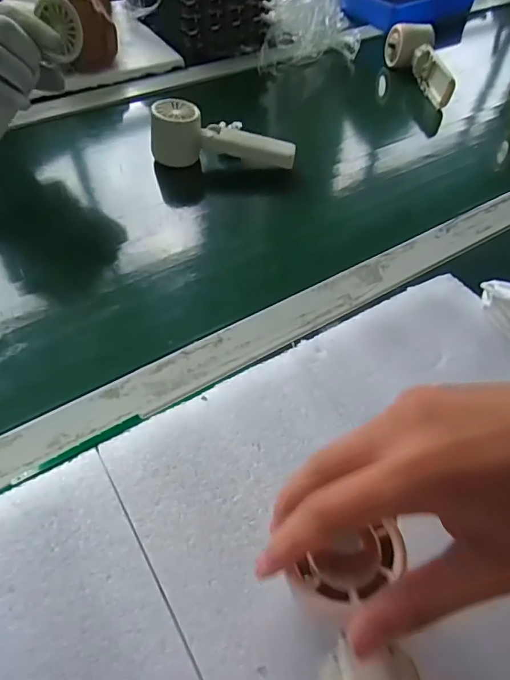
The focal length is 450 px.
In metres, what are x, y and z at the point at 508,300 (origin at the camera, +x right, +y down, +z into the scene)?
(0.203, -0.032, 0.364)

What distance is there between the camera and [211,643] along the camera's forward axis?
233 mm

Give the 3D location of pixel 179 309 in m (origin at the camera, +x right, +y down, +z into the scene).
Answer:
(-0.069, -0.028, 0.415)

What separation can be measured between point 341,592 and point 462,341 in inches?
9.48

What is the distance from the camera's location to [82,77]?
0.629 meters

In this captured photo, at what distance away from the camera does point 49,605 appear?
0.239 m

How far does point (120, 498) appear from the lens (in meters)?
0.270

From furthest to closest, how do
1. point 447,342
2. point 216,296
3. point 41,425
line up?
point 216,296, point 447,342, point 41,425

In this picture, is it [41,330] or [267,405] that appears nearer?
[267,405]

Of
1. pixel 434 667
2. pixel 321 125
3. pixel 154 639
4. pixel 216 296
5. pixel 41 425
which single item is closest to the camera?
pixel 154 639

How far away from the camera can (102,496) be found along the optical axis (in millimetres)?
271

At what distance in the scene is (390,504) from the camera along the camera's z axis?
16.7 cm

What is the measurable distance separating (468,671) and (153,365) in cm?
28.5

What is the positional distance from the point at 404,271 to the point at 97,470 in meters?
0.325

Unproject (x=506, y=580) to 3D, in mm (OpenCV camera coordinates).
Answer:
(87, 83, 158)

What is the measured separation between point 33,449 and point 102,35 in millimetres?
590

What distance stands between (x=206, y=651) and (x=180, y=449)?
0.357 ft

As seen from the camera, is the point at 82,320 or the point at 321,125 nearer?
the point at 82,320

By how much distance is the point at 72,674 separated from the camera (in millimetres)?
223

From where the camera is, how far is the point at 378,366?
13.52 inches

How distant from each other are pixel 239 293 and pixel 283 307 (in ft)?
0.167

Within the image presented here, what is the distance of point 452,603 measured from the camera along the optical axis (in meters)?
0.165

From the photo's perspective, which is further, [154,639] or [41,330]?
[41,330]
